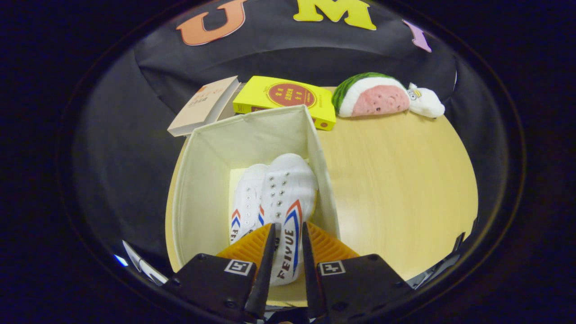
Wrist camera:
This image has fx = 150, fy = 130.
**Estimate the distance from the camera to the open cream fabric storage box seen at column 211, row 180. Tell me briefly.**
I'd say 231 mm.

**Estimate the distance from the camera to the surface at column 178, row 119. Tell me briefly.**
I'd say 292 mm.

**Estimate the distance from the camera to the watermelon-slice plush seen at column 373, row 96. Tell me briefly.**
I'd say 297 mm.

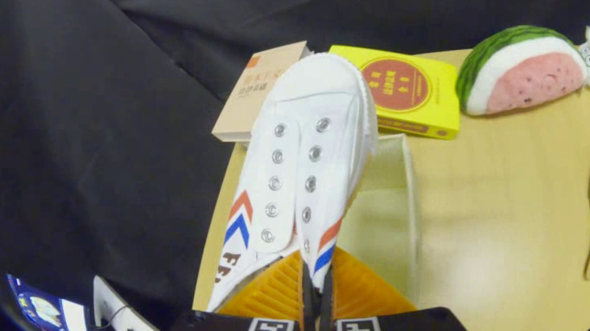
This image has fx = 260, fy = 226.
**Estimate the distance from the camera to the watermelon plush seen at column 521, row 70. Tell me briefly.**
I'd say 264 mm.

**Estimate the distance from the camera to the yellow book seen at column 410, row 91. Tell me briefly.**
I'd say 394 mm.

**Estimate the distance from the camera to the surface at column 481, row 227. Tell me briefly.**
I'd say 300 mm.

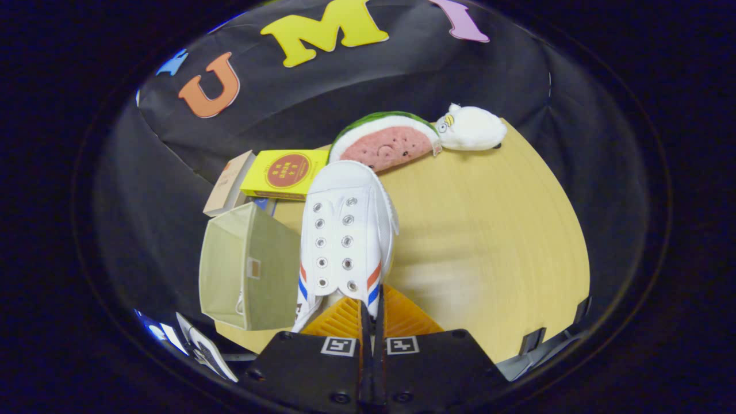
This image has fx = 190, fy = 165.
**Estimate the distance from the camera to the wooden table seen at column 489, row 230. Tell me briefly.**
I'd say 316 mm.

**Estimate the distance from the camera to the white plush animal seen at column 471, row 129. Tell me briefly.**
I'd say 357 mm.

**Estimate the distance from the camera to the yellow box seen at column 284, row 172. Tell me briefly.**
I'd say 459 mm.

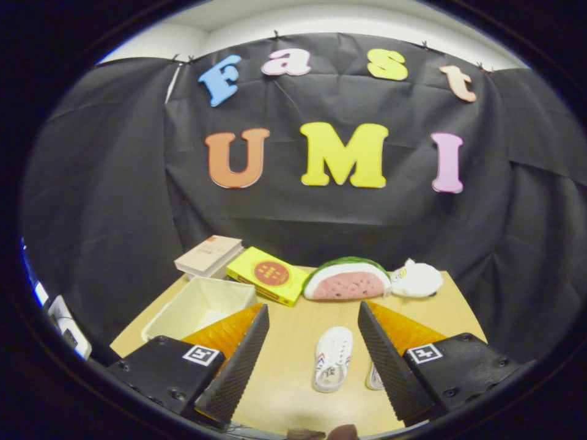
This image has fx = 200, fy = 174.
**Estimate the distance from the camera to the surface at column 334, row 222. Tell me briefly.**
I'd say 796 mm.

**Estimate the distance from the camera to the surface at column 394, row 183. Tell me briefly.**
I'd say 700 mm.

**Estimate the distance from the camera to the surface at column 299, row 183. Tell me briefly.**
I'd say 787 mm.

